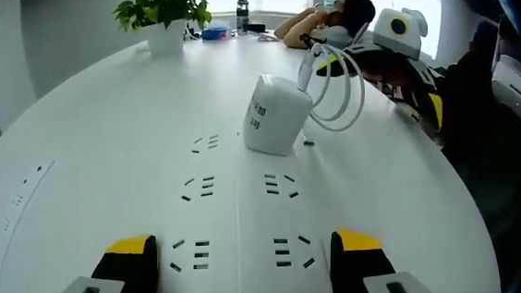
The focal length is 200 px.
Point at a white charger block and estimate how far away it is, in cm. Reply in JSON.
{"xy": [279, 108], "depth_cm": 13.0}
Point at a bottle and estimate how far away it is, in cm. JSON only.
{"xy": [242, 4], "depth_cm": 91.0}
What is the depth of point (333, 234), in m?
0.10
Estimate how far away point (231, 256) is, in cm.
7.9
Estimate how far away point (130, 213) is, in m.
0.13
